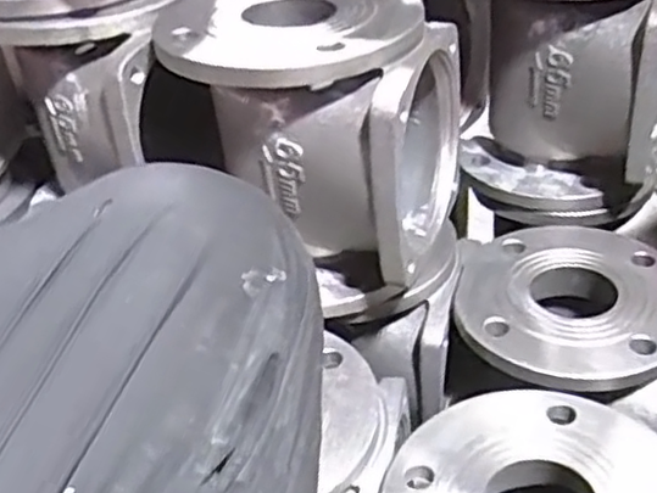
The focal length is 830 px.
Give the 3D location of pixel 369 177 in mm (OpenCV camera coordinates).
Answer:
(26, -43, 517)

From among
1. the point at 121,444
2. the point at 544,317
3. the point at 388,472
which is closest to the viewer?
the point at 121,444

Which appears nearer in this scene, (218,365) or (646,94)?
(218,365)

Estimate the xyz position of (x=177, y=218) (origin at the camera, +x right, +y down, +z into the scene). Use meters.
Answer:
(-0.062, -0.011, 0.348)

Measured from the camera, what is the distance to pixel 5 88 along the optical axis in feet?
2.637

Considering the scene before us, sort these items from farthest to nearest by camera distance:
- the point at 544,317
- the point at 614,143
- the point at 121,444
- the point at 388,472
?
the point at 614,143 → the point at 544,317 → the point at 388,472 → the point at 121,444

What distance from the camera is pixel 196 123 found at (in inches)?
22.86

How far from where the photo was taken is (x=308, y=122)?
1.763 feet

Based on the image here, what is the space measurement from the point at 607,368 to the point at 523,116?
0.806 feet

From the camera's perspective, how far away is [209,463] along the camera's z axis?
31.3 cm

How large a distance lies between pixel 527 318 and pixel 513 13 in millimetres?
239

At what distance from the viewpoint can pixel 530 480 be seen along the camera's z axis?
495mm

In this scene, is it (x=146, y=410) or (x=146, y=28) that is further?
(x=146, y=28)

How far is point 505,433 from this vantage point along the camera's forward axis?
1.631ft

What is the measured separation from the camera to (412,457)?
1.636 ft

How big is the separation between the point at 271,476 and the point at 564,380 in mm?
245

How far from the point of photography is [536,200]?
69.3 centimetres

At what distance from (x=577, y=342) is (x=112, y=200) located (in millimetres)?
345

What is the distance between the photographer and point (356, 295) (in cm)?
60.1

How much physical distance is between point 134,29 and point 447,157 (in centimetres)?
24.0

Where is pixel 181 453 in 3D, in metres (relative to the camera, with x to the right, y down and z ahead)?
(-0.055, 0.078, 0.314)

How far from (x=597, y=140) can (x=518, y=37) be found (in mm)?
106
